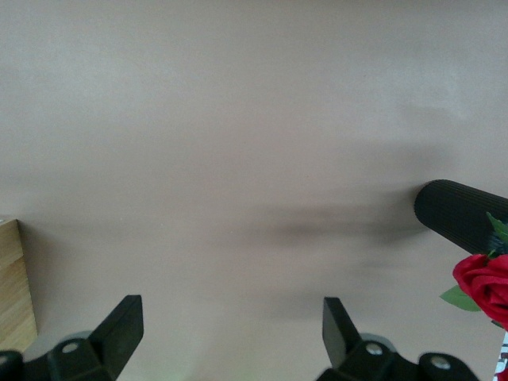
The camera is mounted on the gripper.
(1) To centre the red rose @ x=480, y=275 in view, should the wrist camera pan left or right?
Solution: right
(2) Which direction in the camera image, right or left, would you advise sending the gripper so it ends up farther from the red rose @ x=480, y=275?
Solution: left
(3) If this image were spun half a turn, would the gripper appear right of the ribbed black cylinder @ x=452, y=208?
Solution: yes
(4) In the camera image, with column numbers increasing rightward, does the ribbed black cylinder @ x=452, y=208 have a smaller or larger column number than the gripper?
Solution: larger
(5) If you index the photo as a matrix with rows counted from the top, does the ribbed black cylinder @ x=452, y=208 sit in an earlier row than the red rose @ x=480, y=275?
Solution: yes
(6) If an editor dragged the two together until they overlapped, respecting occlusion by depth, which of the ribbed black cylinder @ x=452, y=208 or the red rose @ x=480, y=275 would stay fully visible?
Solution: the red rose
